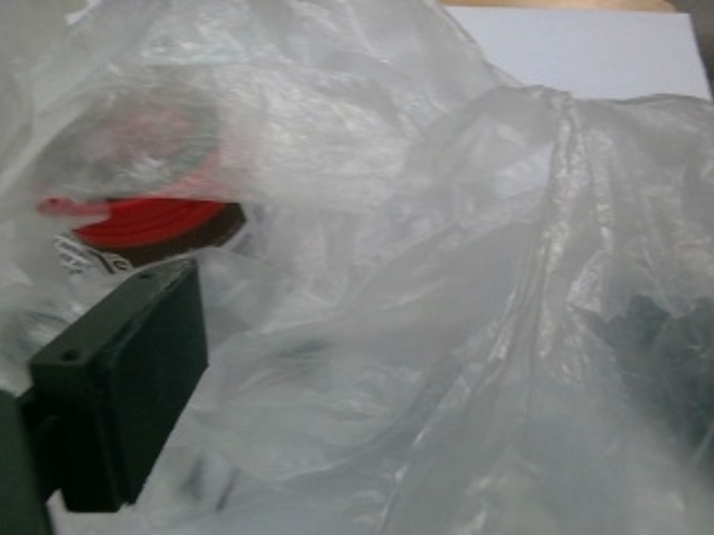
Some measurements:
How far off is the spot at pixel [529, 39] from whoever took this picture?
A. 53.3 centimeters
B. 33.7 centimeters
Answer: B
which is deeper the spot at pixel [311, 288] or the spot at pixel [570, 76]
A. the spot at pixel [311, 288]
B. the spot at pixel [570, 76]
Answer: B
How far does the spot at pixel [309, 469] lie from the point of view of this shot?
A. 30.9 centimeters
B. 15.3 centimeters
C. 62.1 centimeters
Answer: B
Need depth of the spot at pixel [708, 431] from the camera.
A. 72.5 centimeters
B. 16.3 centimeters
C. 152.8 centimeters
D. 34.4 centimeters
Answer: B
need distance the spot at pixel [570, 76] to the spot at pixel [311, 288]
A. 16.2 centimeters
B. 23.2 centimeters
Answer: B
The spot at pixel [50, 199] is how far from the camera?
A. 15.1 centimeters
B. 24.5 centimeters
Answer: A
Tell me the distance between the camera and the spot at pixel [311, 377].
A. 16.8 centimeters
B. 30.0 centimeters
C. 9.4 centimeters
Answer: A
